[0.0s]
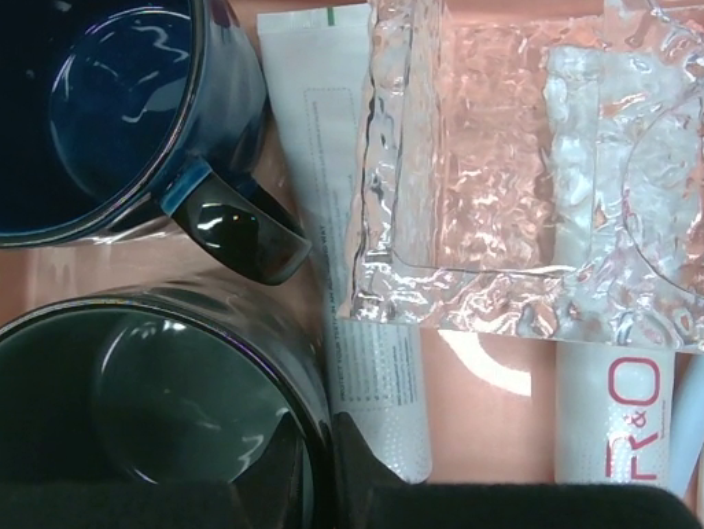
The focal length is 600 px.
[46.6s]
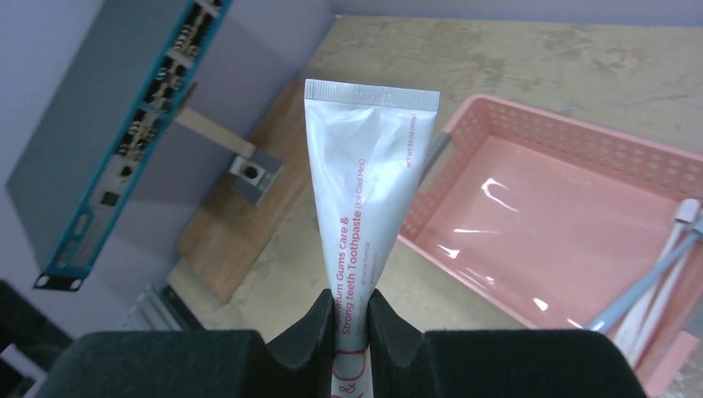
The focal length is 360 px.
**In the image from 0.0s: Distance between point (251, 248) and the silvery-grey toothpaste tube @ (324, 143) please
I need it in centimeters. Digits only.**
8

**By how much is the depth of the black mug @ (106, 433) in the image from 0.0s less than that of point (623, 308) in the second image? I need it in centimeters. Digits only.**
18

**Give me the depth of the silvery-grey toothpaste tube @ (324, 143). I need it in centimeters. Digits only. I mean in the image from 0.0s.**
20

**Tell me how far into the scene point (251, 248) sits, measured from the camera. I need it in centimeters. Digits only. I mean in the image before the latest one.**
13

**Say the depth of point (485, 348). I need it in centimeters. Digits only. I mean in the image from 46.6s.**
3

